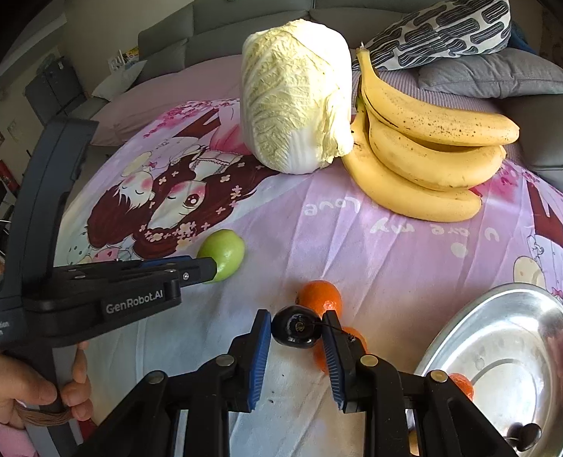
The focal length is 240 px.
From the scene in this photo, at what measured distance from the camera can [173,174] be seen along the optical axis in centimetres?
31.2

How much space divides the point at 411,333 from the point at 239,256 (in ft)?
0.508

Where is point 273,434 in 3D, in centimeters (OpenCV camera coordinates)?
(-0.8, 14.6, 11.9)

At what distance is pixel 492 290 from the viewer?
0.119 m

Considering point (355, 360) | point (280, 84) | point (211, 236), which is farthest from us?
point (211, 236)

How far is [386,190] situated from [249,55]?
0.171 metres

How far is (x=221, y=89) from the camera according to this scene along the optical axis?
1.949ft

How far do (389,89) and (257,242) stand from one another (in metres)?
0.188

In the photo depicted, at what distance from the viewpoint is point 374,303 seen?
0.545 ft

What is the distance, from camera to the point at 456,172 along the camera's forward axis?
0.165 meters

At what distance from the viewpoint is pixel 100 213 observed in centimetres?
30.6

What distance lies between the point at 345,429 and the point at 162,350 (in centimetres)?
16.8

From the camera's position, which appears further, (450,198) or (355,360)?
(450,198)

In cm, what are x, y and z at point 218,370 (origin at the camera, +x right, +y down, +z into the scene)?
(-2.3, 4.8, 6.8)

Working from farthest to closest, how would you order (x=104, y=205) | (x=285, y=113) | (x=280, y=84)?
(x=104, y=205) > (x=285, y=113) > (x=280, y=84)

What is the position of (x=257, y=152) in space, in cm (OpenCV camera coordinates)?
(-2.6, -8.2, 24.3)

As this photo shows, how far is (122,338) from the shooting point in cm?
18.4

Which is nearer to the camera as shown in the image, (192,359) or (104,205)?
(192,359)

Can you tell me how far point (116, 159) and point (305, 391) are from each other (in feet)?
1.768

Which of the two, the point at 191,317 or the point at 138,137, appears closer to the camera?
the point at 191,317

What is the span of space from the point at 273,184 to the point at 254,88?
11.7 cm

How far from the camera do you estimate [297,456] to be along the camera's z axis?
0.346 feet

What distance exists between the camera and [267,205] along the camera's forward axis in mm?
246
